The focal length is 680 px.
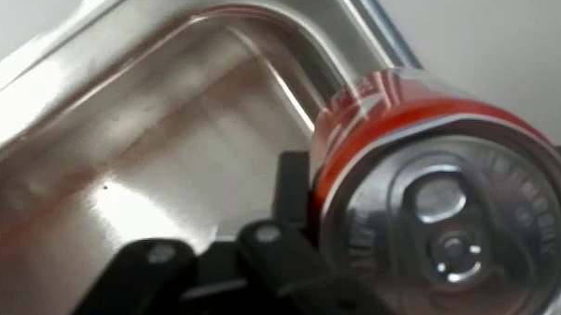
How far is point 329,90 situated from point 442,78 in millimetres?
51

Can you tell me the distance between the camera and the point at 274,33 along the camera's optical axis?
1.008 feet

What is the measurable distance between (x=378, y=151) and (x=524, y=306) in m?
0.045

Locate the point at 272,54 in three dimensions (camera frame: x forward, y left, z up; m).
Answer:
(0.311, 0.004, 0.048)

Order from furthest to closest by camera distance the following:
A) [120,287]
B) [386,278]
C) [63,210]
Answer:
[63,210] > [386,278] > [120,287]

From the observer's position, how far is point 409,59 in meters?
0.300

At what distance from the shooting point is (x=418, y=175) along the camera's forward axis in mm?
141

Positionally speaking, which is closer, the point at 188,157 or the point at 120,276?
the point at 120,276

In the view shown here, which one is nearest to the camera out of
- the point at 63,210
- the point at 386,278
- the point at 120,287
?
the point at 120,287

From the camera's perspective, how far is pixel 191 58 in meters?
0.315

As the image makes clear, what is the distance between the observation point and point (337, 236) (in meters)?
0.141

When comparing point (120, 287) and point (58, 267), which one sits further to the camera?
point (58, 267)

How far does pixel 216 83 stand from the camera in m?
0.319

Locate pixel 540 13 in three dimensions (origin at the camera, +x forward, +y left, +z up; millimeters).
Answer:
(292, -114, 63)

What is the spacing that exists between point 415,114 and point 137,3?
19.8cm

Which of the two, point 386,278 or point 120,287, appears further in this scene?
point 386,278

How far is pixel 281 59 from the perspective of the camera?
1.019 feet

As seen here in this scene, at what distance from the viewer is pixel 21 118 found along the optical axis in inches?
12.24

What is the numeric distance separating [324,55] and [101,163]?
124 mm

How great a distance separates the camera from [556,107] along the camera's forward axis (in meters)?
0.299

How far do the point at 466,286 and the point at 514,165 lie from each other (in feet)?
0.090

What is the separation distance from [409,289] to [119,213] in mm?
229

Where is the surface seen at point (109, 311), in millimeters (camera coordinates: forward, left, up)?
(104, 26, -23)
